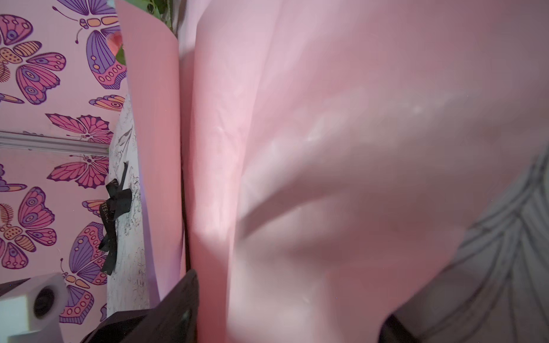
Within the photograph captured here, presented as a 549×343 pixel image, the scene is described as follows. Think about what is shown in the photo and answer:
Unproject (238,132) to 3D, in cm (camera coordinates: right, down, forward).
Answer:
(-2.4, -2.4, 13.1)

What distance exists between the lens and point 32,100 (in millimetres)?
509

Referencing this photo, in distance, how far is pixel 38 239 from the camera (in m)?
0.551

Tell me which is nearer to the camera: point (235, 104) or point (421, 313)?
point (421, 313)

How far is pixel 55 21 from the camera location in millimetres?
379

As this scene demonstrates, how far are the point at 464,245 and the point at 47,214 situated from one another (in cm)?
91.2

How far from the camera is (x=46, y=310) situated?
0.522ft

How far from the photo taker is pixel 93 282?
1.962ft

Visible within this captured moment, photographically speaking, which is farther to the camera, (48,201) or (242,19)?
(48,201)

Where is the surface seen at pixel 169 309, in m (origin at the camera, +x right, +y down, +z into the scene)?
(-0.037, 0.045, 0.069)

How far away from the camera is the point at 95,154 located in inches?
28.19

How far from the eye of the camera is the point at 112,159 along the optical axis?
0.617 meters

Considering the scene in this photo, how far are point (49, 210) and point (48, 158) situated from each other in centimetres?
16.4

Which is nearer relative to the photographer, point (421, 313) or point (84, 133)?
point (421, 313)

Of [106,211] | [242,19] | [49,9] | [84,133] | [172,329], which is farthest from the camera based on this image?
[84,133]

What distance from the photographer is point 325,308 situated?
102mm

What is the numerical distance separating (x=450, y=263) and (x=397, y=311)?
28 mm

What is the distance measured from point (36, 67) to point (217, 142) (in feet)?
2.069

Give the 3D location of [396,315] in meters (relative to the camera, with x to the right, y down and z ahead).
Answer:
(0.050, 0.055, 0.085)

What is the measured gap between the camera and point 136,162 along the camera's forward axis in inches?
16.17

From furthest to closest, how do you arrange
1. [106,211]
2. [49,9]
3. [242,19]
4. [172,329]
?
[106,211] → [49,9] → [242,19] → [172,329]

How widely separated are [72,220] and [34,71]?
0.408m

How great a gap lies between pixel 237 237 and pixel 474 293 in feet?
0.379
